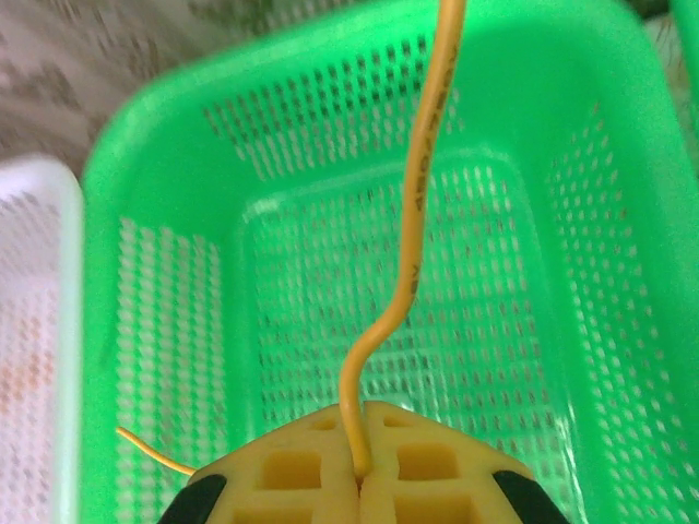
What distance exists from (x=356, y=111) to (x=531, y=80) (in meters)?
0.090

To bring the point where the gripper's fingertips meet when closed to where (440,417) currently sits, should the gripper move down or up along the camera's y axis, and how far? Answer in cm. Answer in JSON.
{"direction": "down", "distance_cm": 5.1}

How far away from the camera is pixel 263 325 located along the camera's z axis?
0.280 metres

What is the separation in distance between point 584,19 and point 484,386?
0.175 meters

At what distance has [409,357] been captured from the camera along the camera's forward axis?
0.246 meters

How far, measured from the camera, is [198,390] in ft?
0.822

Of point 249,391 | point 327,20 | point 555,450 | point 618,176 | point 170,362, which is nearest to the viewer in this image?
point 618,176

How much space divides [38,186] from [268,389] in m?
0.175

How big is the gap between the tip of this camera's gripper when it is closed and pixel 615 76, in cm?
14.9

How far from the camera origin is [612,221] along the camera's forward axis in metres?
0.165

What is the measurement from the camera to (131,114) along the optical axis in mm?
220

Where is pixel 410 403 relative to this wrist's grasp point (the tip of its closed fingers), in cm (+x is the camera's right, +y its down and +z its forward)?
(3.1, 4.5, 14.9)

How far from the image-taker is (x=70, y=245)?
209mm

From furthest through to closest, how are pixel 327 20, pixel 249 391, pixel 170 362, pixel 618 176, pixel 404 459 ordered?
pixel 249 391, pixel 170 362, pixel 327 20, pixel 618 176, pixel 404 459

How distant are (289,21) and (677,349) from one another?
0.755 feet

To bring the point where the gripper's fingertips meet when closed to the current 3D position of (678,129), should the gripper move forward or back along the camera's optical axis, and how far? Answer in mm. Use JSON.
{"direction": "forward", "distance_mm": 44}

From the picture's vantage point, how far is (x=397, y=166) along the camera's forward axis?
10.48 inches

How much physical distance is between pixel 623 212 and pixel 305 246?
7.11 inches

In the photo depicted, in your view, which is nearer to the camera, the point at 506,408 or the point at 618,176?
the point at 618,176

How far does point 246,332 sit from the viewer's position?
28.0 centimetres

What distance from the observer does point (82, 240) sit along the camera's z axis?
210 mm

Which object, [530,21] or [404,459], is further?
[530,21]

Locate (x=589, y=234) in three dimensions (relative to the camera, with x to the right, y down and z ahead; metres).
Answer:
(0.103, -0.012, 0.185)

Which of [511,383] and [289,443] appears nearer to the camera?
[289,443]

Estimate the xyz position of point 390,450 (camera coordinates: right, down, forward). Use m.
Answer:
(0.006, 0.031, 0.070)

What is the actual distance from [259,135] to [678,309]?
214mm

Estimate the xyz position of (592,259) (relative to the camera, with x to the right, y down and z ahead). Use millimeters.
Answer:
(105, -1, 185)
